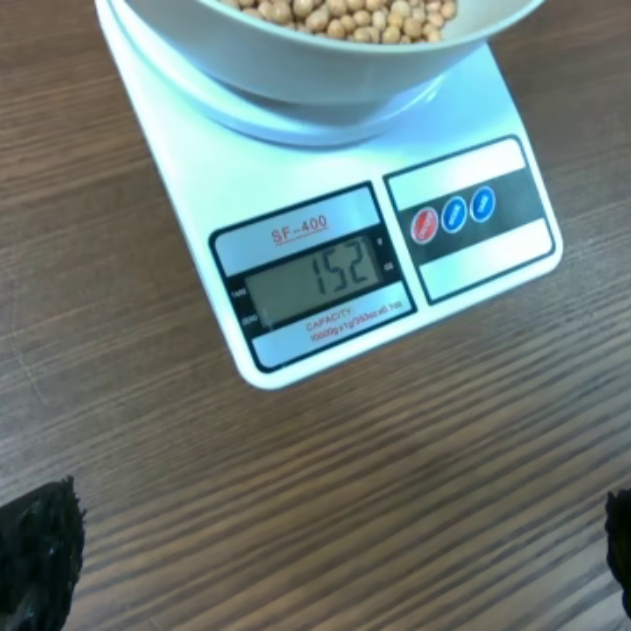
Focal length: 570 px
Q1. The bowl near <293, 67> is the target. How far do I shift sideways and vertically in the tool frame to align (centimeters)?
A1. 1.7 centimeters to the left, 6.5 centimeters up.

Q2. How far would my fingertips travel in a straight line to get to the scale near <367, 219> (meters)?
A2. 0.147 meters.

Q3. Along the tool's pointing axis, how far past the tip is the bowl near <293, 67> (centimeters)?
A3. 9.6 centimeters.

